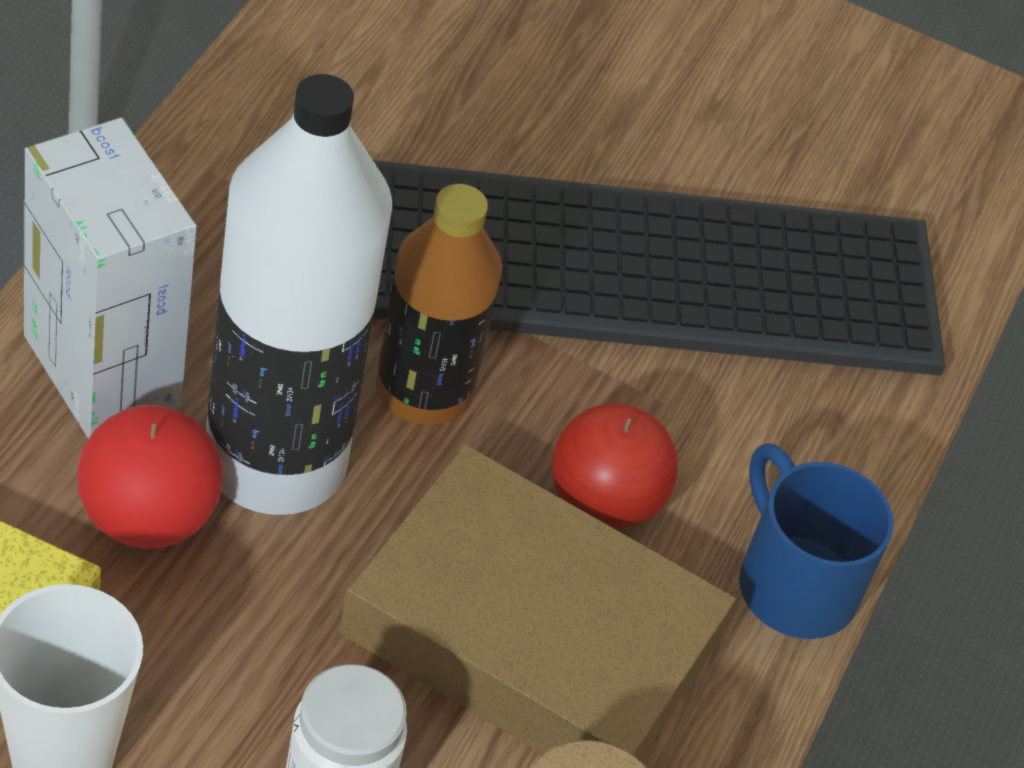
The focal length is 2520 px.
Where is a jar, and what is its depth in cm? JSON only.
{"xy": [349, 721], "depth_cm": 131.4}
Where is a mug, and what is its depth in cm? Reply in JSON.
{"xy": [824, 529], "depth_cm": 154.7}
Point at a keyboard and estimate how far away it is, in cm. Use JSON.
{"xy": [691, 270], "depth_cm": 166.6}
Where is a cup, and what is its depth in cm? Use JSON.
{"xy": [66, 670], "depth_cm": 137.2}
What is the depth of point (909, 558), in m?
2.443
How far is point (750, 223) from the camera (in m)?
1.702
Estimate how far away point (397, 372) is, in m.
1.546
